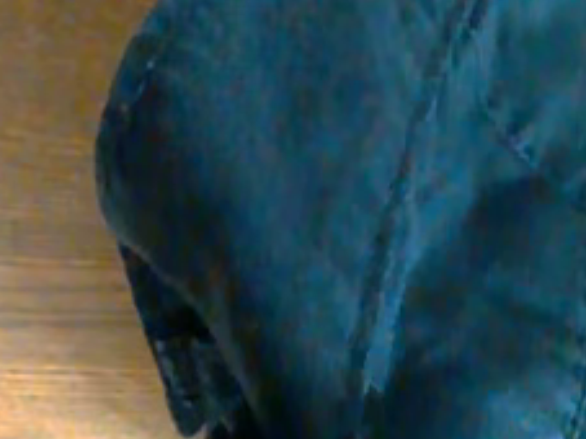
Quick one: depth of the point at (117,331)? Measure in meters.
0.275 m
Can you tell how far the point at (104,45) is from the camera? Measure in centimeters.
24.6 cm
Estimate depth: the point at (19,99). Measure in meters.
0.244 m
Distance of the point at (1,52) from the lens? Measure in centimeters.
23.9 cm
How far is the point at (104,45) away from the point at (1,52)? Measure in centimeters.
2.9 cm
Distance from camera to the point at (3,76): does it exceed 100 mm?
Yes
